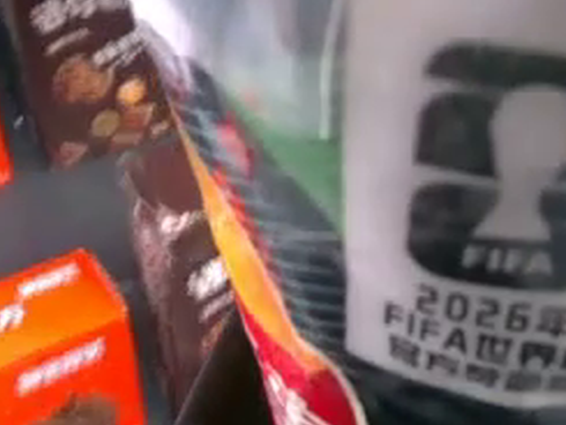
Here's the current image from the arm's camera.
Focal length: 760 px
camera range to pixel (19, 1) = 39.5 cm
pixel (75, 287) depth estimate = 28.7 cm
pixel (15, 93) → pixel (135, 118) length = 6.7 cm
pixel (19, 1) → pixel (132, 63) length = 7.7 cm
pixel (135, 118) depth = 48.6 cm
pixel (123, 91) depth from viewpoint = 46.6 cm
camera range to pixel (15, 93) = 46.0 cm
